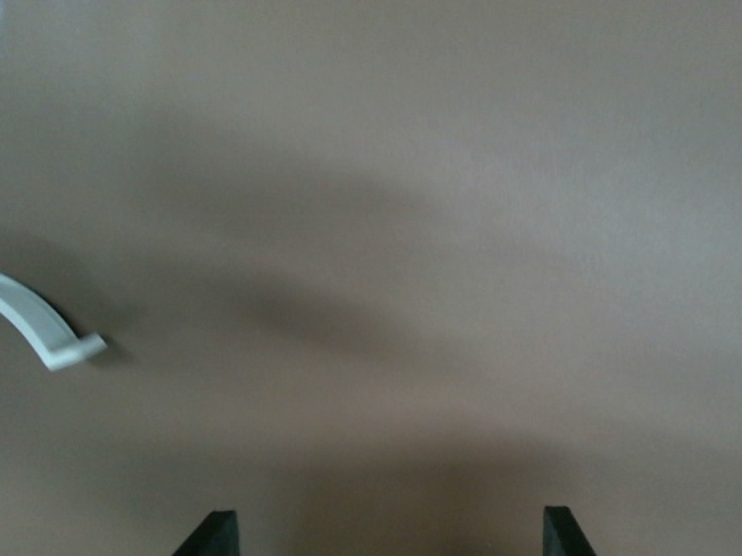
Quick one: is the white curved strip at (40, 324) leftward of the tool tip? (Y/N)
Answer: Y
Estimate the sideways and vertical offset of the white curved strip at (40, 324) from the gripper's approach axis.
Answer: Shift 8.9 inches left and 1.9 inches up.
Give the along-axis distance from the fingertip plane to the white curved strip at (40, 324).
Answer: 6.0 inches ahead.
